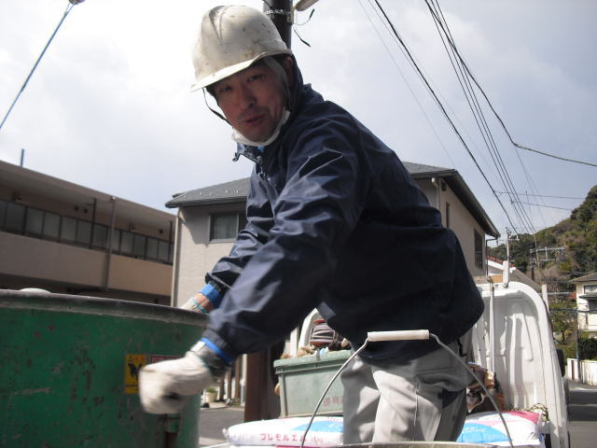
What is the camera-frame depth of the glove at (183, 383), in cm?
110.0
